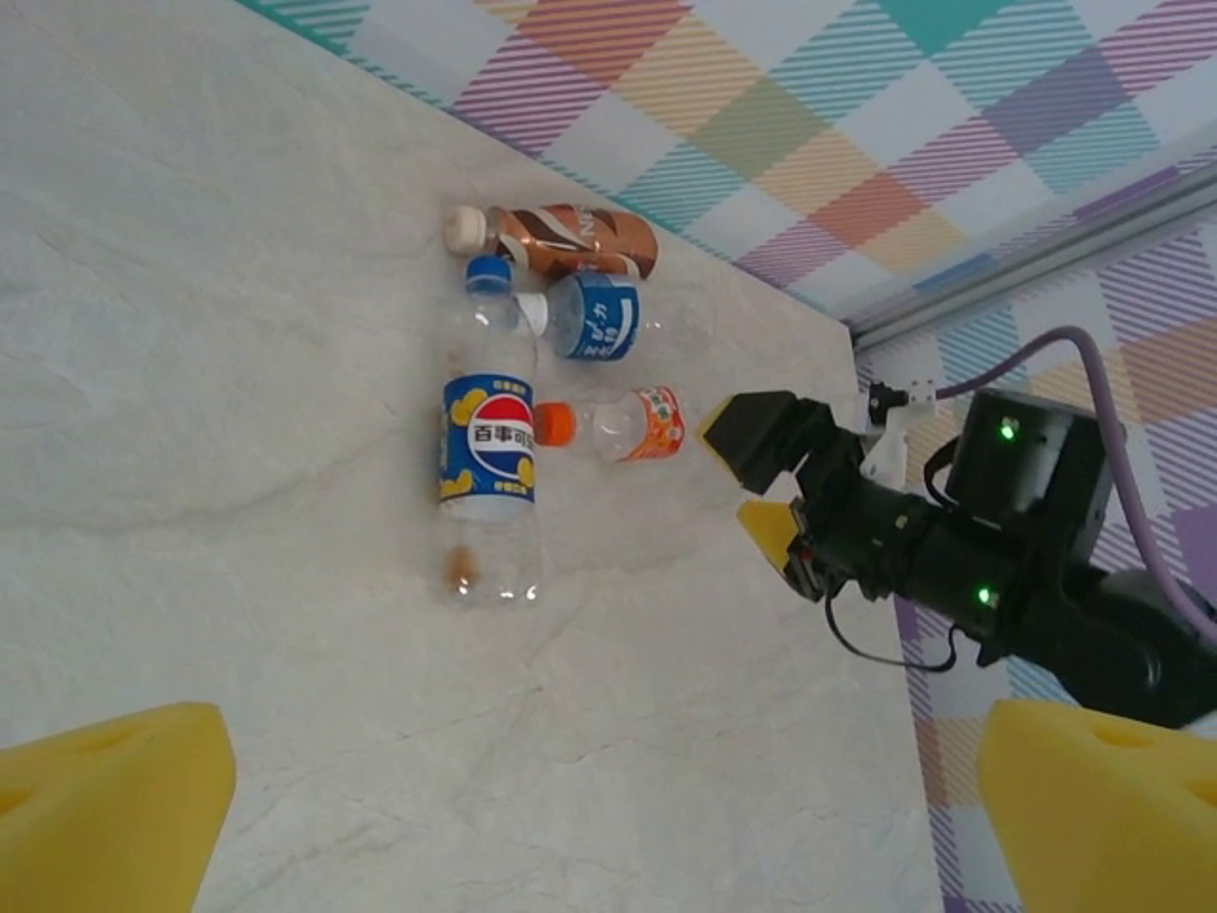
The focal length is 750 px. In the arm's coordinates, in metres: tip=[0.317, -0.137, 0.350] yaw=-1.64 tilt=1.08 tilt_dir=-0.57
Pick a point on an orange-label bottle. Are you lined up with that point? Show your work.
Orange-label bottle: pixel (637, 423)
Going straight down, the gripper lands at: (86, 784)
Offset right in the picture ≈ 0.271 m
Offset up in the picture ≈ 0.237 m
Picture right, in the arm's axes = (cos(yaw), sin(yaw)) = (cos(-1.64), sin(-1.64)) = (-0.069, -0.998)
Picture up, in the arm's axes = (-sin(yaw), cos(yaw)) = (0.998, -0.069)
Move = offset right * picture right + offset up * picture up = 0.271 * (-0.069, -0.998) + 0.237 * (0.998, -0.069) = (0.218, -0.287) m
New position = tip + move = (0.317, -0.137) + (0.218, -0.287) = (0.535, -0.424) m
Length of the move = sqrt(0.218^2 + (-0.287)^2) = 0.360 m
Lined up (within 0.02 m)? 0.360 >= 0.02, so no
